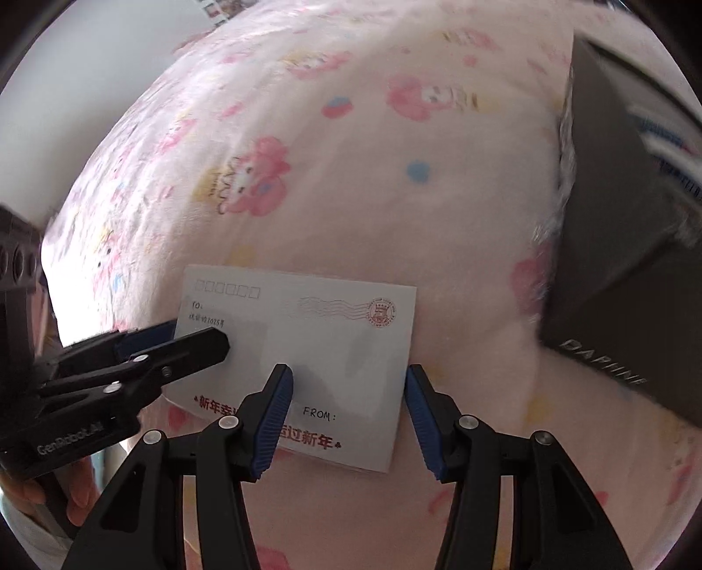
Question: More than 8.1 cm between the camera and point 221,369? Return a boolean.
Answer: true

Question: Given point 539,408 and point 315,213, return the one closer to the camera.
Answer: Point 539,408.

Question: Need the closer of point 172,272 and point 248,317 to the camera.
Answer: Pretty sure it's point 248,317.

